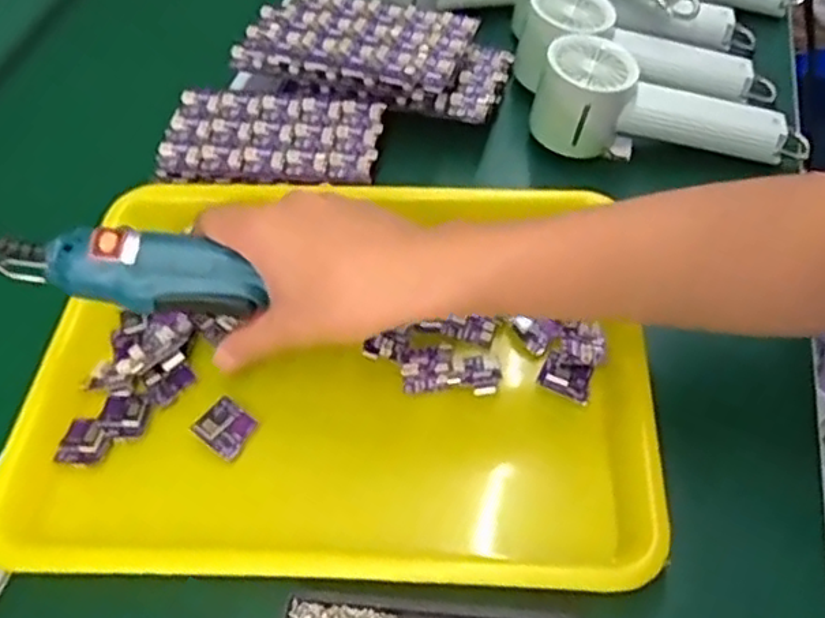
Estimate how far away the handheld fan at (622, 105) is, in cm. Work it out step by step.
Endpoints: (537, 87), (803, 153)
Actual size: about 19.5 cm
Size in pixels = sqrt((803 - 537)^2 + (153 - 87)^2) = 274 px
Focal length: about 790 px
Depth = focal length * actual size / size in pixels = 790 * 19.5 / 274 = 56.2 cm
